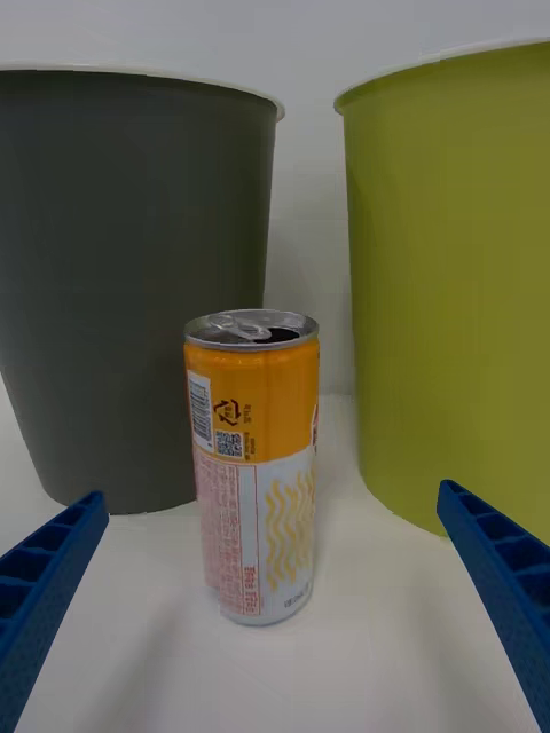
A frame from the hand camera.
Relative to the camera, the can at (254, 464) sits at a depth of 17 cm.
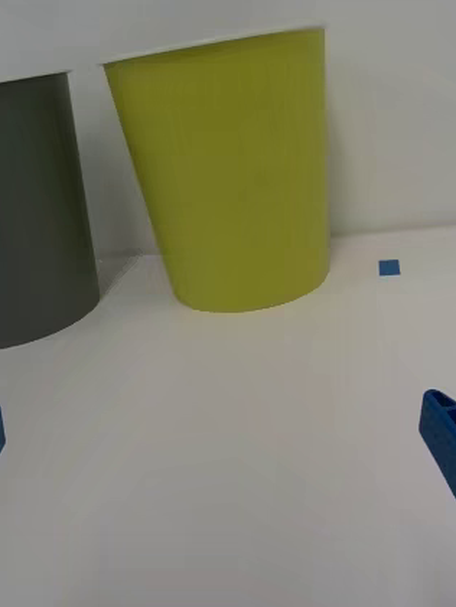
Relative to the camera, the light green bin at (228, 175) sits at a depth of 45 cm.
